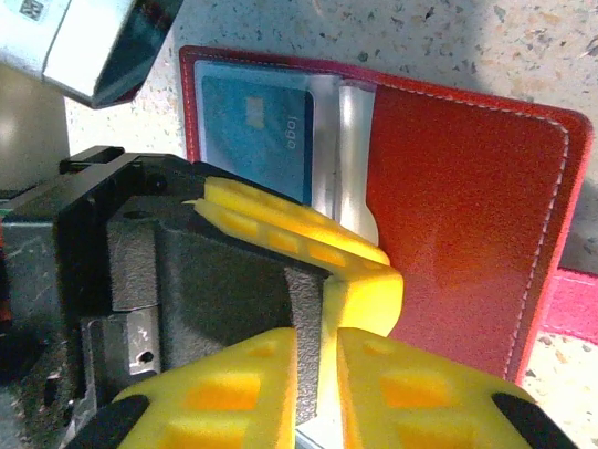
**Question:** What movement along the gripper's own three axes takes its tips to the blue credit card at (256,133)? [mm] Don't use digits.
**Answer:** Twenty-two millimetres left, twenty millimetres up and eighty-three millimetres forward.

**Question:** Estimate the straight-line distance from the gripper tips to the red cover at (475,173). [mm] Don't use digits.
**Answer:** Sixty millimetres.

